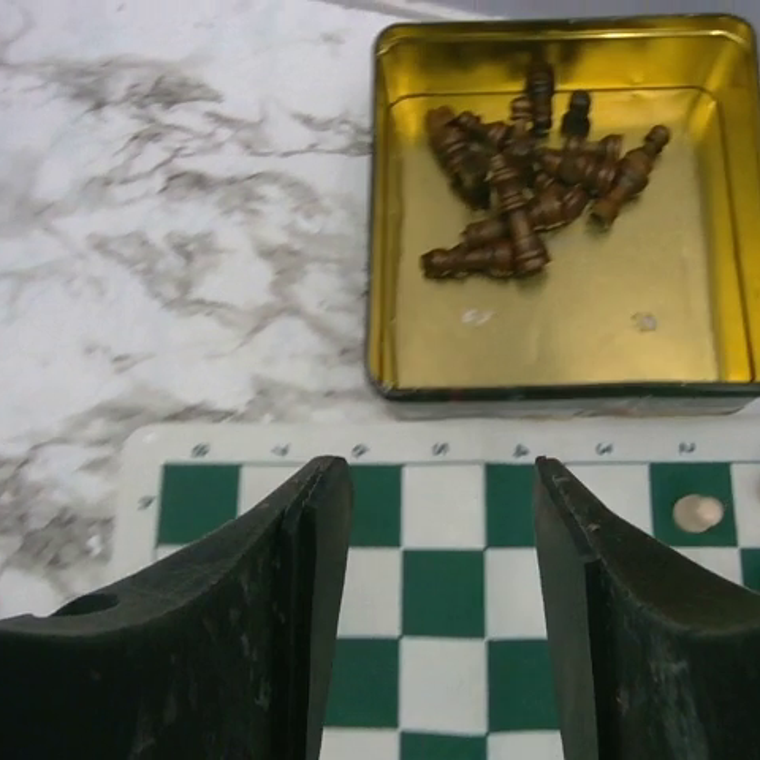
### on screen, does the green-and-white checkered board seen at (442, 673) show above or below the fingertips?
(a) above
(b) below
(b)

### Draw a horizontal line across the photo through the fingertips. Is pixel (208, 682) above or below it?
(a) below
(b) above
(a)

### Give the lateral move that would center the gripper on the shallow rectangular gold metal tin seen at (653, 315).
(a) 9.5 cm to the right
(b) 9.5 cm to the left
(a)

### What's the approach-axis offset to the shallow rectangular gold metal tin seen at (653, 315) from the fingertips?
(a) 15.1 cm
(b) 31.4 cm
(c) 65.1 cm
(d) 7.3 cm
(a)

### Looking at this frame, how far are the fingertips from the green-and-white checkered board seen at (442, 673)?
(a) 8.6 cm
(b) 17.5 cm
(b)

